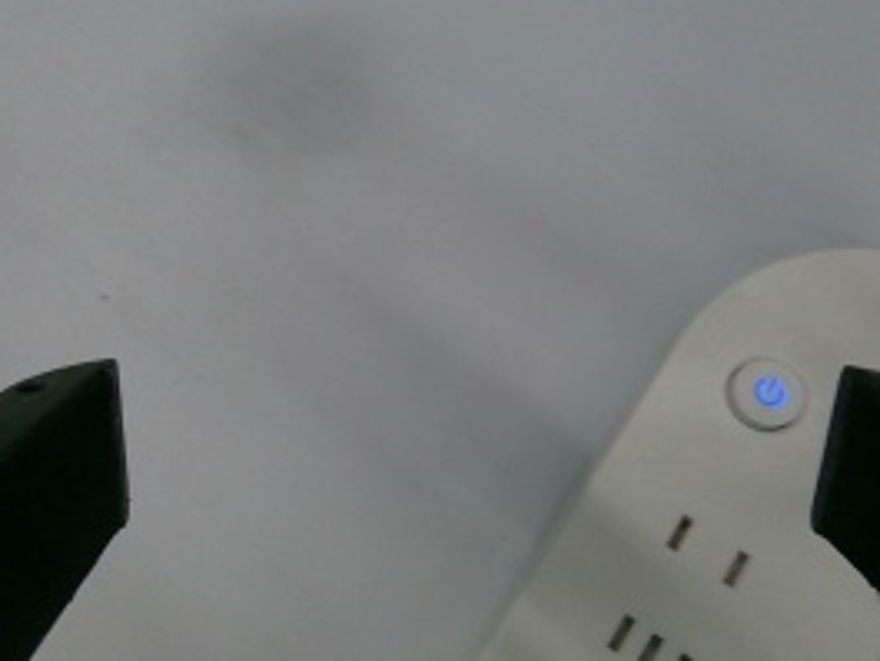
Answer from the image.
Prompt: The power button — how wide is it in reality? [m] Reply in plain English.
Response: Maybe 0.016 meters.

Prompt: How far off is the power button located at (765, 383) from the power strip located at (695, 619)? [m] Reply in plain English.
Response: I get 0.053 meters.

Prompt: At what distance from the camera does the power strip appear? [m] Reply in plain English.
Response: The camera is 0.145 meters from the power strip.

